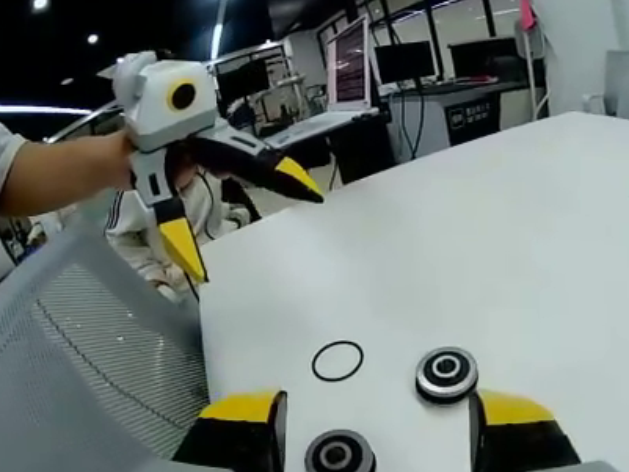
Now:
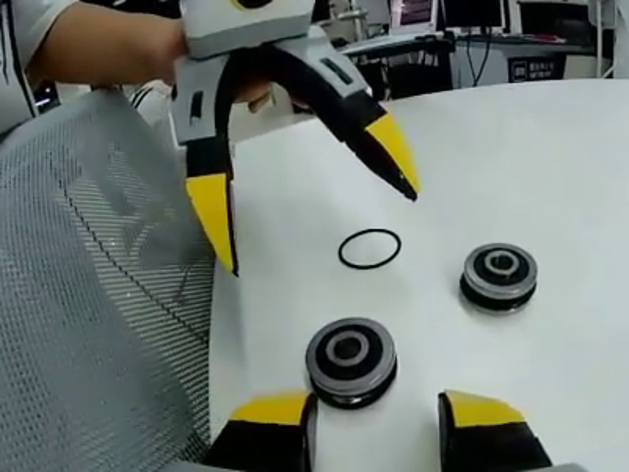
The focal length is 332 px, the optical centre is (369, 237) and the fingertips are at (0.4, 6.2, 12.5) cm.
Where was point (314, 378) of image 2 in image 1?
out of view
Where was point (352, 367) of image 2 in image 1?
[341, 469]
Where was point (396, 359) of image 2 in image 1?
[373, 458]
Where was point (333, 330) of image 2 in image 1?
[322, 441]
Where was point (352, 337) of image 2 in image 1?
[337, 447]
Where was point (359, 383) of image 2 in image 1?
out of view
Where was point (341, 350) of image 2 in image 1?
[330, 457]
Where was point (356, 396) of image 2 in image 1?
out of view
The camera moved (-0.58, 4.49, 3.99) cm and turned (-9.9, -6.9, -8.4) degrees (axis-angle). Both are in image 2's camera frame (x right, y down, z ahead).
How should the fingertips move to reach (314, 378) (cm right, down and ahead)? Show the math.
Match in image 1: out of view, so can't triangulate
Depth: about 13.6 cm
Right of the camera: about -2.4 cm
Down from the camera: about 6.2 cm
From the fingertips = (right, down, depth) - fingertips = (-2.4, 6.2, 13.6) - (0.4, 6.2, 12.5) = (-2.8, 0.0, 1.1) cm
Between the fingers? maybe
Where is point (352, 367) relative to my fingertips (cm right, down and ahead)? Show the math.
Match in image 1: (341, 469)
Lens distortion: too large to triangulate
Depth: about 13.5 cm
Right of the camera: about -0.7 cm
Down from the camera: about 5.6 cm
From the fingertips = (right, down, depth) - fingertips = (-0.7, 5.6, 13.5) - (0.4, 6.2, 12.5) = (-1.1, -0.6, 1.0) cm
Between the fingers? maybe
